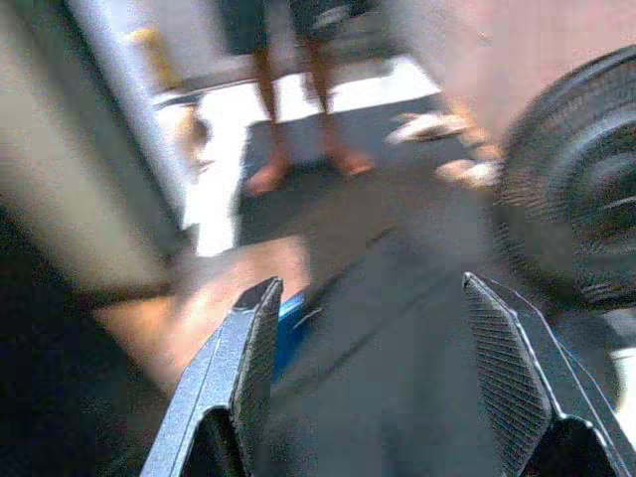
What distance is there between point [602, 458] and point [586, 411]? In centimeters, please.
Answer: 0.7 cm
Could you estimate how far point [188, 371] is from the camera? In centimeters, please.
Answer: 7.7 cm
Find the depth of point [598, 127]. In centimeters, please.
Answer: 44.4 cm
Would you say point [238, 398] is behind point [316, 341], depth-wise, from the camera's view? Answer yes or no.
Answer: no
